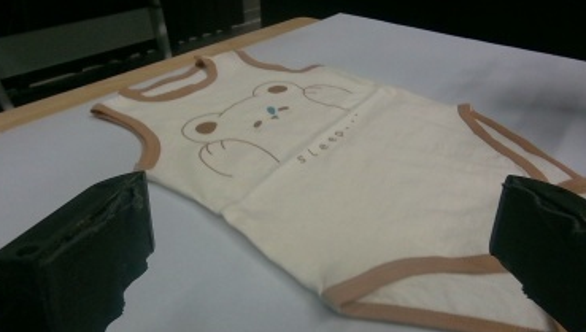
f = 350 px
From the lens, the point at 10,23 is about 1.412 metres away.
The distance separating the point at 464,258 and the point at 515,234 is roughly 0.157 metres.
The 3D distance between the point at 113,294 and the point at 499,119 comes to 0.392 metres.
The point at 464,258 has a depth from the camera of 0.218 metres.
The vector from the point at 267,212 to the point at 451,91 has a length of 0.292 metres.
The distance from the camera to the point at 499,119 is 0.361 metres.
The point at 267,212 is more remote from the camera than the point at 113,294 by 0.182 metres.
